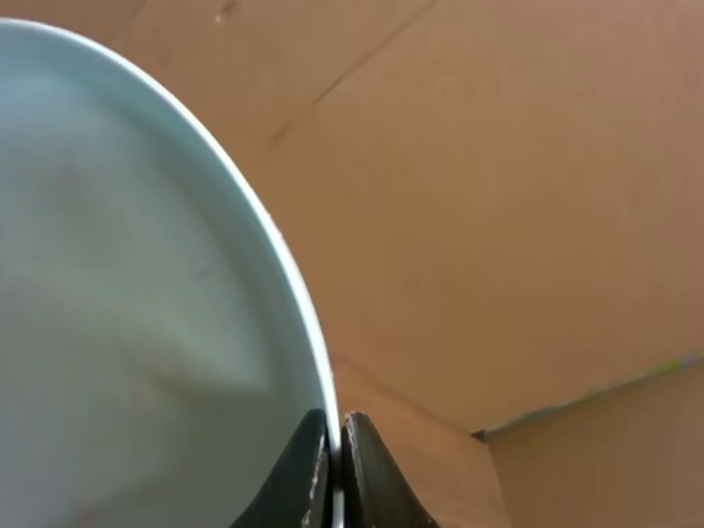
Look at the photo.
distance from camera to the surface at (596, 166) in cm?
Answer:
Its depth is about 50.3cm.
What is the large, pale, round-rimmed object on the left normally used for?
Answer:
Serving or holding food
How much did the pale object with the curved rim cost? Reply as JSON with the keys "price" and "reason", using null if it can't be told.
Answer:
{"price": null, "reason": "The photo doesn't show what it cost."}
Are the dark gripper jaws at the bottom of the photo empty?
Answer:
No, they have the rim of a pale, rounded object between them.
